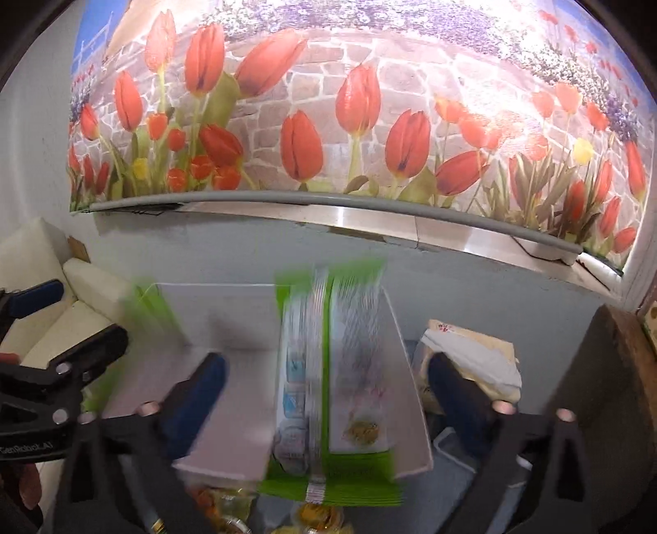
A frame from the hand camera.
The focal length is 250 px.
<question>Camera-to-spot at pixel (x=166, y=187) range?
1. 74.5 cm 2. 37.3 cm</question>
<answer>2</answer>
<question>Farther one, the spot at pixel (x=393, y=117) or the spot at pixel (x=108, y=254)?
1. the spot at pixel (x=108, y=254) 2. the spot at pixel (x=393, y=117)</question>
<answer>1</answer>
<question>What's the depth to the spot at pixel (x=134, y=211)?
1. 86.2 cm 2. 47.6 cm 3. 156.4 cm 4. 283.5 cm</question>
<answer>2</answer>
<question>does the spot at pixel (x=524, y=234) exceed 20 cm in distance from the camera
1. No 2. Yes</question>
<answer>2</answer>
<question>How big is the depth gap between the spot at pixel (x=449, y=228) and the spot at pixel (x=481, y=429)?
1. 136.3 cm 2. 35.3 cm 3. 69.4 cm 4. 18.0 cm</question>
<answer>2</answer>
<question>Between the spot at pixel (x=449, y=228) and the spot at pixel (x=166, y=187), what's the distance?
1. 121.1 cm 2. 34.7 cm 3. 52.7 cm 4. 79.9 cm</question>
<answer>3</answer>
